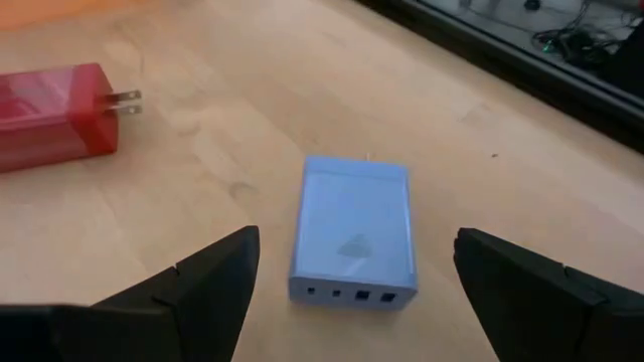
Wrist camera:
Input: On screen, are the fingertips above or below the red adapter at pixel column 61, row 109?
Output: The fingertips appear below the red adapter at pixel column 61, row 109 in the image.
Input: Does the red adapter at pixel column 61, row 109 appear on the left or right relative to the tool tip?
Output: That's left.
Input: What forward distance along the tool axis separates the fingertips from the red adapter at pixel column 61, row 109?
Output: The red adapter at pixel column 61, row 109: 0.064 m.
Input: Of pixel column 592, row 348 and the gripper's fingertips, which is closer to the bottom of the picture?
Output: Pixel column 592, row 348 is closer to the bottom edge than the gripper's fingertips.
